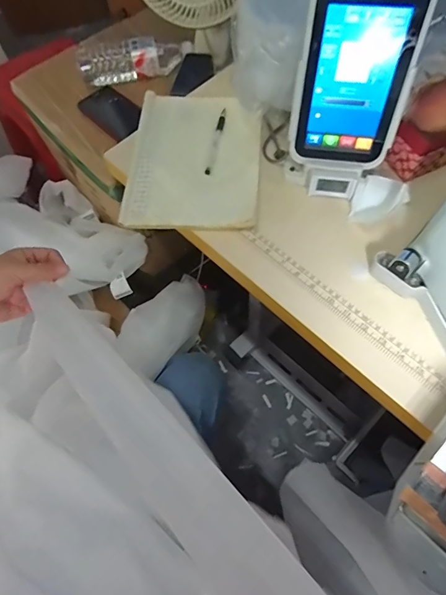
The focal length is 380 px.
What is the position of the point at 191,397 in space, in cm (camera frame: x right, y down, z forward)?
(-5.1, 15.9, 59.8)

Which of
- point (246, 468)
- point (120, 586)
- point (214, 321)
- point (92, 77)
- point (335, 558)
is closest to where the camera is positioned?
point (120, 586)

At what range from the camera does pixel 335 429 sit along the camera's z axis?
107.1 centimetres

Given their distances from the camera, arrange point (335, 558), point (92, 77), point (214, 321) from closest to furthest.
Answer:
point (335, 558)
point (92, 77)
point (214, 321)

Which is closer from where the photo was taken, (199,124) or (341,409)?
(199,124)

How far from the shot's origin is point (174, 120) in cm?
60.6

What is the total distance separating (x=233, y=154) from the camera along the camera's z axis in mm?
562

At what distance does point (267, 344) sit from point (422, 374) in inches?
29.85

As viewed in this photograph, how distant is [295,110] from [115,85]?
0.486 meters

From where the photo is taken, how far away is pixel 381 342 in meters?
0.446

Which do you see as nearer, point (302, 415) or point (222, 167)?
point (222, 167)

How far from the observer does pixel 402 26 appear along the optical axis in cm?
40.3

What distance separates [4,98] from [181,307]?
0.929 metres

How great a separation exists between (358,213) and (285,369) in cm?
71.6

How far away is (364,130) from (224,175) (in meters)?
0.195

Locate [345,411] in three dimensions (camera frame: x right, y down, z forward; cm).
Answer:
(35.0, 32.7, 107.6)

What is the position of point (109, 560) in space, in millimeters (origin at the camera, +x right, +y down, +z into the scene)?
(-116, 267, 382)

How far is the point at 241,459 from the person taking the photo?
107.4 centimetres

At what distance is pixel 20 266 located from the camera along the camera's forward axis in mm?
422

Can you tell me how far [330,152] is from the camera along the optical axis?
51.4cm

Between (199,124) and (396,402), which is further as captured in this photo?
(199,124)

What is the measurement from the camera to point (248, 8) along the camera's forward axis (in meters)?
0.536

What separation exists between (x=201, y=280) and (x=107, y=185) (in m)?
0.626
